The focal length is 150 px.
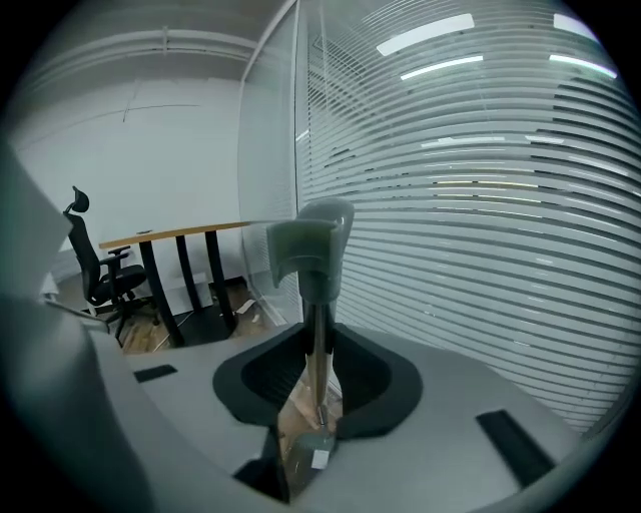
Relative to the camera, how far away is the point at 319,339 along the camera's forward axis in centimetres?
8.9

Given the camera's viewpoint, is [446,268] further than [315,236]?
Yes

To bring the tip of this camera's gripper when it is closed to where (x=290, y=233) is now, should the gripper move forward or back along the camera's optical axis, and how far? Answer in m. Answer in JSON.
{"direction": "back", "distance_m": 0.039}

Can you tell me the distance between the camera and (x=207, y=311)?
3.093ft

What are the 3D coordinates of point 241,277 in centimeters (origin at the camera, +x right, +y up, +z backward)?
(-81.4, -22.6, -139.1)

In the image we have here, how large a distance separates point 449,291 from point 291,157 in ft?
1.878

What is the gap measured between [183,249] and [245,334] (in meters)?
0.693

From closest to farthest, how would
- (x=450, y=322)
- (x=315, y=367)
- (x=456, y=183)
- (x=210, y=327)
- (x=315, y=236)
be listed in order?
1. (x=315, y=236)
2. (x=315, y=367)
3. (x=456, y=183)
4. (x=450, y=322)
5. (x=210, y=327)

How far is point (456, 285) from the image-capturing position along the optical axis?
7.87 inches

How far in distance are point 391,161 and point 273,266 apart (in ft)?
0.957

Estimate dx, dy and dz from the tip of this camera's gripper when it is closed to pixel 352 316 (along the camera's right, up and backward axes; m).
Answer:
(0.085, -0.116, -0.285)

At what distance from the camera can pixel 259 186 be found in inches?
28.73

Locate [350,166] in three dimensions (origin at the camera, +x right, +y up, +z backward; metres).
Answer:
(0.061, 0.200, -0.314)

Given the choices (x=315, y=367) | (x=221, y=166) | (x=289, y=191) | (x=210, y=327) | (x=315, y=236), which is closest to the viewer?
(x=315, y=236)

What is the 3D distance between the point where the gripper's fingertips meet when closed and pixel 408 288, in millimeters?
235

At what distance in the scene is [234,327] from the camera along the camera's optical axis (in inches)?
33.41

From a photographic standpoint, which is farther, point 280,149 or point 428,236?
point 280,149

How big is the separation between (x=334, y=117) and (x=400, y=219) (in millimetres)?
313

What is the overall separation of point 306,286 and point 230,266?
4.992ft

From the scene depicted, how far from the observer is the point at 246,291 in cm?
129.2

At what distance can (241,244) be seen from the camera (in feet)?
4.140

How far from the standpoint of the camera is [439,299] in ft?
0.734

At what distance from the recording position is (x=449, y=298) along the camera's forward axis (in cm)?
21.0

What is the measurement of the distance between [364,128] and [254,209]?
0.758 m

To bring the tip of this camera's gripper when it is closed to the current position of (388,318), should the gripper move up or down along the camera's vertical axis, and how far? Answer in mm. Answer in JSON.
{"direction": "down", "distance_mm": 90}

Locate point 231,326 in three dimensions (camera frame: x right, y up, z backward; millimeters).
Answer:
(-599, -470, -846)

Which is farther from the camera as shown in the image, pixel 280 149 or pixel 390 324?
pixel 280 149
